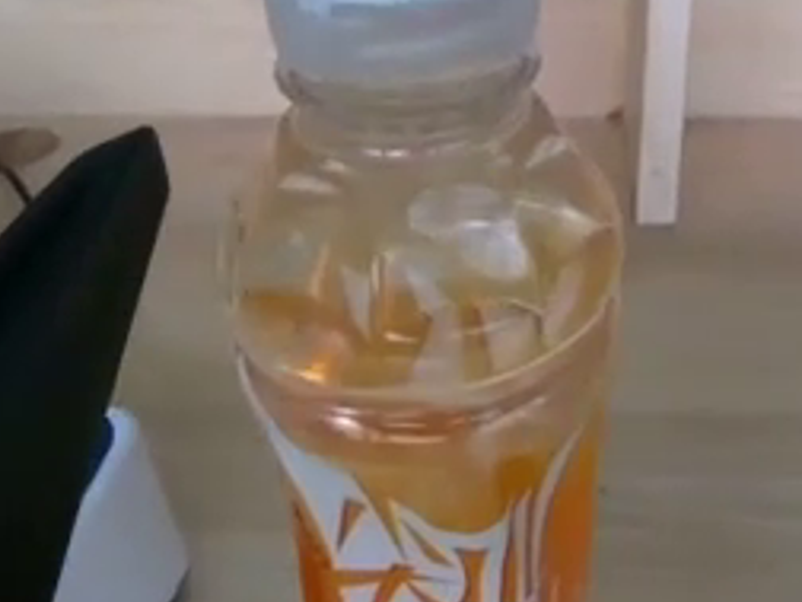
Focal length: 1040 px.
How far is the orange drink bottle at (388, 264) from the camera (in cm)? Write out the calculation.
Real size ≈ 5.9 cm
Edge pixels: (230, 264), (622, 264)
Apparent size = 622 - 230 = 392 px
Distance from the camera = focal length × real size / apparent size = 1040 × 5.9 / 392 = 15.7 cm
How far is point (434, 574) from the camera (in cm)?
17.1
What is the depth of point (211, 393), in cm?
38.9
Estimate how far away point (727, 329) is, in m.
0.41
